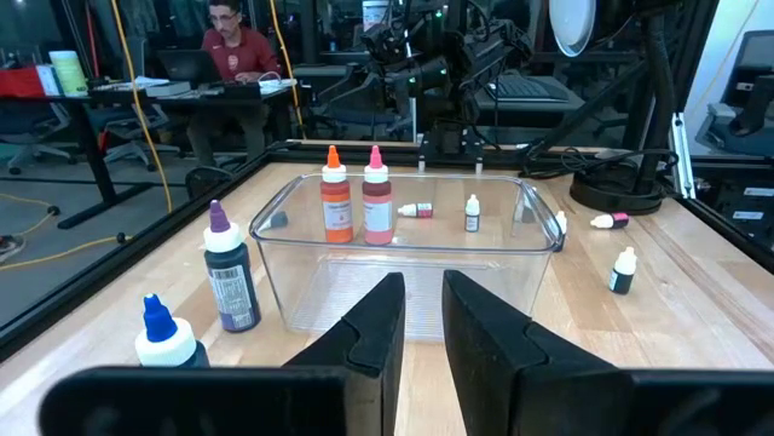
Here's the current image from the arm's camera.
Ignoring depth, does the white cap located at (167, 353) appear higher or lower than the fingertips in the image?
lower
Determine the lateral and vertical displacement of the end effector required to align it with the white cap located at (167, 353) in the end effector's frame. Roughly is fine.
left: 13 centimetres, down: 8 centimetres
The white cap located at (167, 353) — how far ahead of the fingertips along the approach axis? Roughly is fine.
7 centimetres
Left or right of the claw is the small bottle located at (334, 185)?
left
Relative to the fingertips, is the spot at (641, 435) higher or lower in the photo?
lower
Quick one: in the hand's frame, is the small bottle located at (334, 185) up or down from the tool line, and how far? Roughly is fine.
down: 6 centimetres
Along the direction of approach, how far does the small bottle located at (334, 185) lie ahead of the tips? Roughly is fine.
35 centimetres
